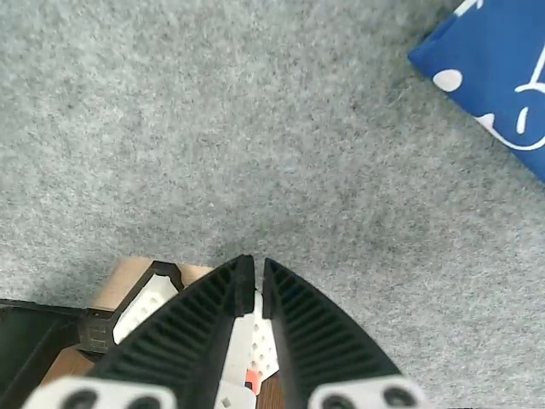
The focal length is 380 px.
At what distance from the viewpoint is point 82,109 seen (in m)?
0.181

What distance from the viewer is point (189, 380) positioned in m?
0.082

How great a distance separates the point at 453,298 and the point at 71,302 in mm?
239

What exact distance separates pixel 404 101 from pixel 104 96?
13.6 centimetres

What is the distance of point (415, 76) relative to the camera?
0.163 metres

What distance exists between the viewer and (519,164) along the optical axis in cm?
18.0

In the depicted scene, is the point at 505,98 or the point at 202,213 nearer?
the point at 505,98

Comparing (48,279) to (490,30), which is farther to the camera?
(48,279)

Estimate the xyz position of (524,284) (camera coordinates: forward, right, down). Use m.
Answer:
(0.218, 0.138, 0.045)

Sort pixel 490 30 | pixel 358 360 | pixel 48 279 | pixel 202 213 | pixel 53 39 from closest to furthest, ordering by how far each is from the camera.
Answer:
pixel 358 360 < pixel 490 30 < pixel 53 39 < pixel 202 213 < pixel 48 279

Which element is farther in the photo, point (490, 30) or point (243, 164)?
point (243, 164)

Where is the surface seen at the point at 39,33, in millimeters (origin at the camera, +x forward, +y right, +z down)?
(164, -103, -73)

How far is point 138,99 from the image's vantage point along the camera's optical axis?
0.176m

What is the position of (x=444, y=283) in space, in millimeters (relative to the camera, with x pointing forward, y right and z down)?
(218, 92, 44)

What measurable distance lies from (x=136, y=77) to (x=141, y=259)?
10.9cm

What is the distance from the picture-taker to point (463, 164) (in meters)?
0.181

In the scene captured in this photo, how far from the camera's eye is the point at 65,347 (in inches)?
10.32

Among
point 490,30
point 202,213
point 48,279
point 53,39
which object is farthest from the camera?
point 48,279

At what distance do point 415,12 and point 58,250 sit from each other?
0.736 ft

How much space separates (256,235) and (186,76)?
89 millimetres

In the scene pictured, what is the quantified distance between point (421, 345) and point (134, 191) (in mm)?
197

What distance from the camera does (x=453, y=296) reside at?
0.224 meters

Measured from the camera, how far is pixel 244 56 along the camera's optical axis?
16.3 centimetres
